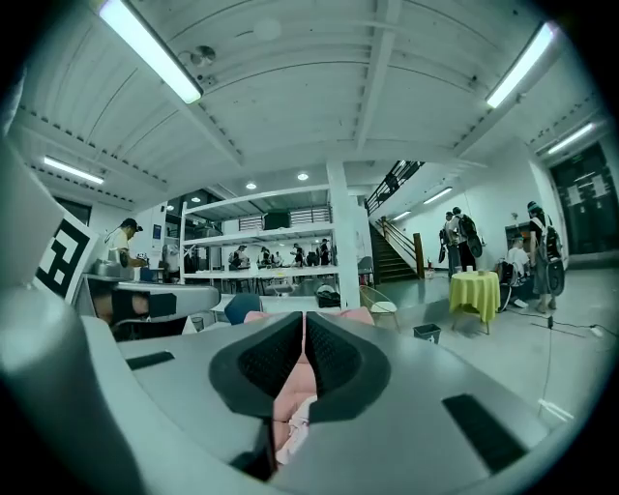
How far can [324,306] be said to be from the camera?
4.317 ft
